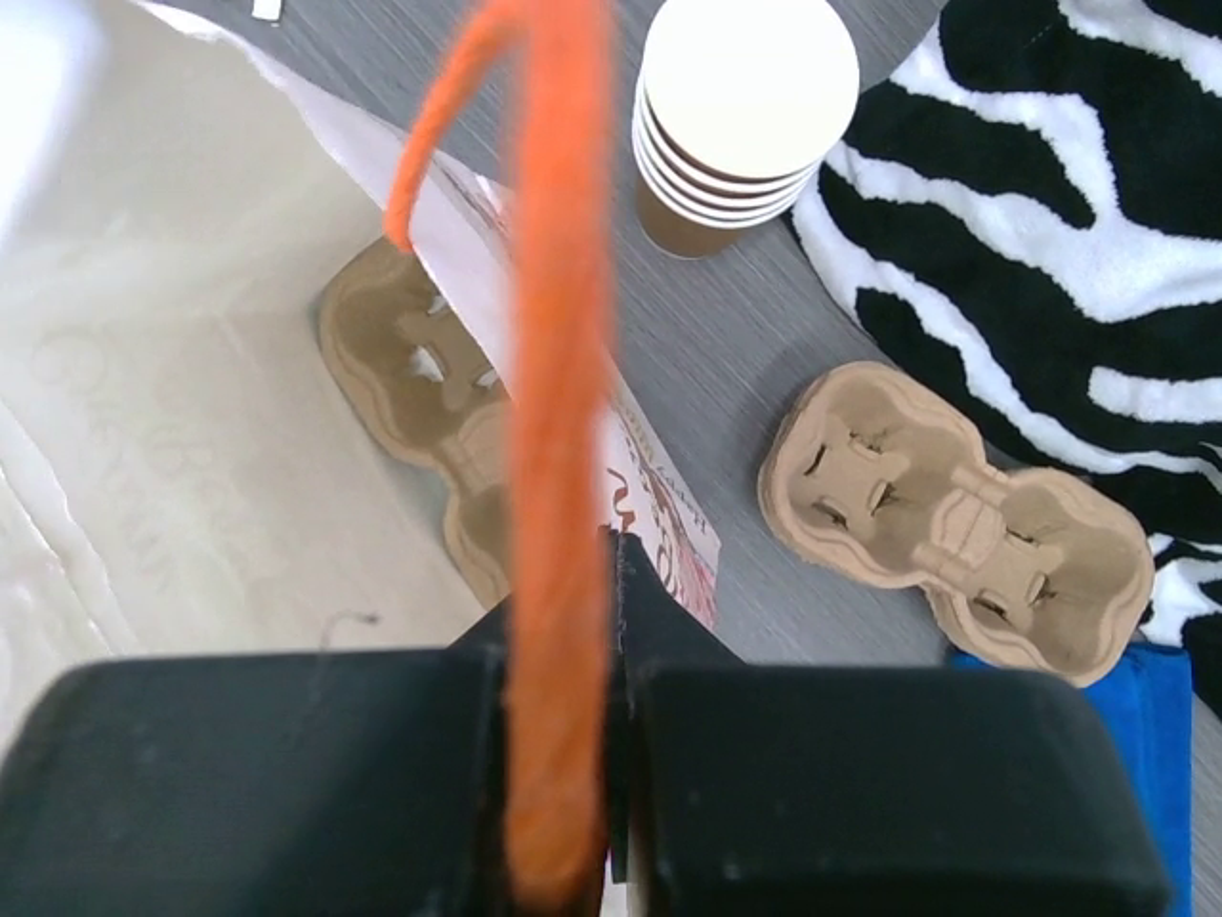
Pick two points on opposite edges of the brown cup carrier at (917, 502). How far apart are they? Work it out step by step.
Physical span ≈ 21.7 cm
Edge pixels: (783, 425), (1135, 628)
Apparent span = √((1135 - 783)² + (628 - 425)²) = 406 px
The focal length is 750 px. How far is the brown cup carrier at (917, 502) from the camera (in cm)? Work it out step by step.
Distance from the camera = focal length × physical span / apparent span = 750 × 21.7 / 406 = 40.1 cm
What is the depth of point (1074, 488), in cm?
39.5
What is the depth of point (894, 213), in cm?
41.3
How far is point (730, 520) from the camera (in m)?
0.434
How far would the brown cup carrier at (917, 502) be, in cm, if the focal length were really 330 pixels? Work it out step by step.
Distance from the camera = focal length × physical span / apparent span = 330 × 21.7 / 406 = 17.6 cm
